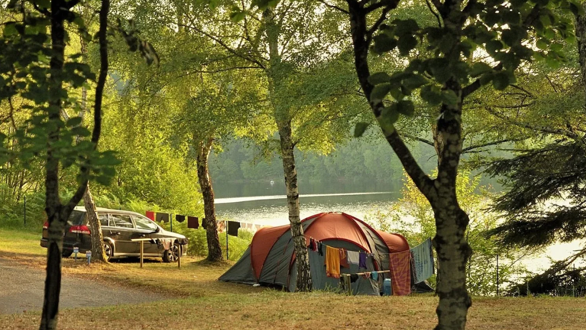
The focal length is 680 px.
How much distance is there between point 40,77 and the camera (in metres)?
3.12

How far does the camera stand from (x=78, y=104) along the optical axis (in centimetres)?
329

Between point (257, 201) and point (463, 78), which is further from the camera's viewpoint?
point (257, 201)

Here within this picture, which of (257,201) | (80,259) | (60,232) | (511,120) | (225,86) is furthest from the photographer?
(257,201)

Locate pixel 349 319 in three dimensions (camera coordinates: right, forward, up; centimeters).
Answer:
(75, 901, -204)

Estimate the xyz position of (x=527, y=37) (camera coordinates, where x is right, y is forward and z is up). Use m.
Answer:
(1.16, 3.33, 0.63)

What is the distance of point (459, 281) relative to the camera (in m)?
3.42

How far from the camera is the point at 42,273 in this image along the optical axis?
1456cm

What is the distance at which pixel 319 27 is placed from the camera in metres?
12.8

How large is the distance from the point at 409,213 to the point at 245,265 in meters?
8.08

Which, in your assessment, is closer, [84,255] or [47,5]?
[47,5]

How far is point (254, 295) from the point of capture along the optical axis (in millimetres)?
12102

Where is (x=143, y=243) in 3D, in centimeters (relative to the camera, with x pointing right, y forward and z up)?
(-412, 1903, -216)

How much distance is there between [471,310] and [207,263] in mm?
10649

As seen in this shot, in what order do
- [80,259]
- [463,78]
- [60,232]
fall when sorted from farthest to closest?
[80,259], [60,232], [463,78]

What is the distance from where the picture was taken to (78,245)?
17714 mm

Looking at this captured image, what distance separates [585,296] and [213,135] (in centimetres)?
959

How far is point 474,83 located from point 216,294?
36.2 ft

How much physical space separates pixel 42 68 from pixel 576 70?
1149 centimetres

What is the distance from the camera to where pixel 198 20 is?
1405cm

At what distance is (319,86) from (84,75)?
8.61 meters

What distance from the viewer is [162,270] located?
57.2ft
